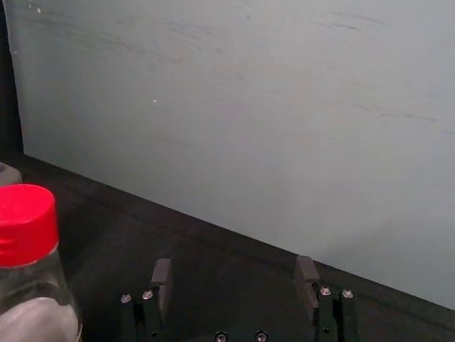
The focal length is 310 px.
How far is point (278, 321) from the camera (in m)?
0.300
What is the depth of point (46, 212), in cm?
12.6
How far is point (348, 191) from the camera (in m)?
0.650
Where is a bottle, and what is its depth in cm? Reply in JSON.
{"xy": [28, 303], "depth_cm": 13.9}
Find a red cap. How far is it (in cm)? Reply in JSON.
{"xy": [14, 215], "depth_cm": 11.9}
